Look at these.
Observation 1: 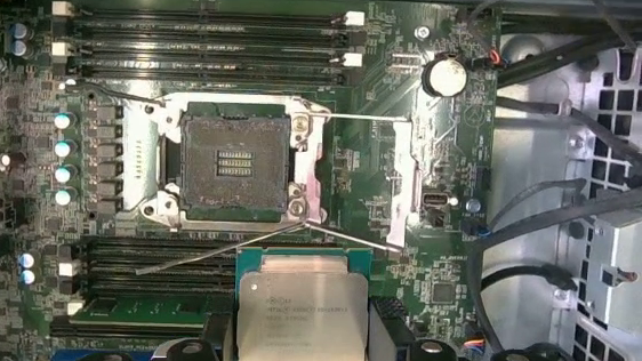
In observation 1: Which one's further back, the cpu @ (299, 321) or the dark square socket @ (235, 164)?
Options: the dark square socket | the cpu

the dark square socket

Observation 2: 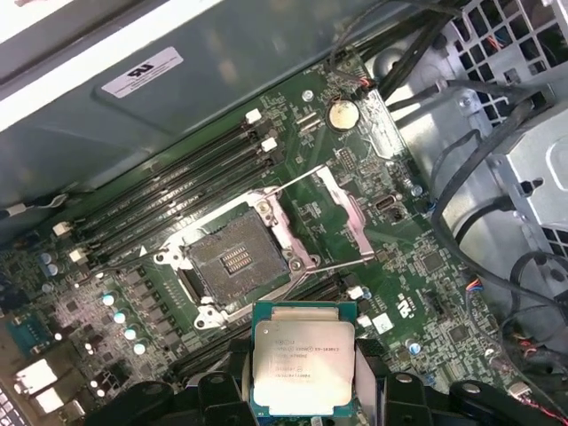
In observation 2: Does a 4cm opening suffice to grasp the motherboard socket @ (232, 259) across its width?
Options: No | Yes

No

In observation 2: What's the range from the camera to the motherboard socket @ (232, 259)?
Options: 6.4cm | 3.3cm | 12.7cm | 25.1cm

25.1cm

